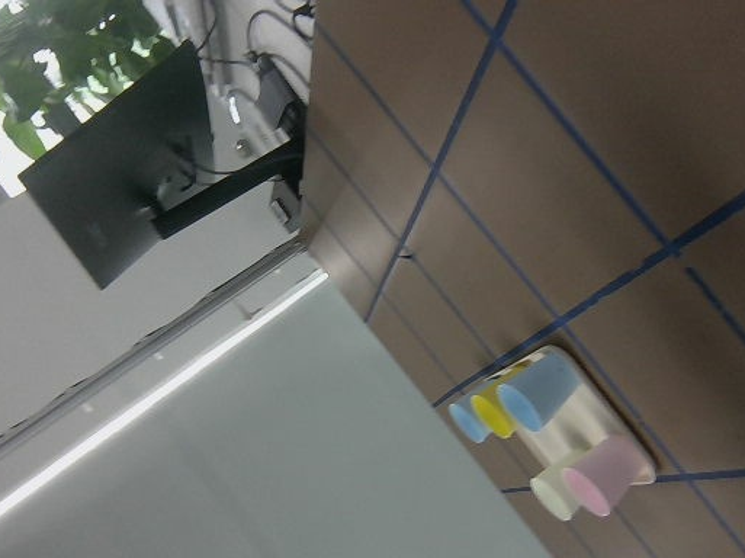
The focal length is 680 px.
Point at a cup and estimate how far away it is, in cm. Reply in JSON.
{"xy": [538, 391], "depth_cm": 81.9}
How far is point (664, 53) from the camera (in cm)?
46.7
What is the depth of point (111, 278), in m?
1.32
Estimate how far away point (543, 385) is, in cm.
82.3
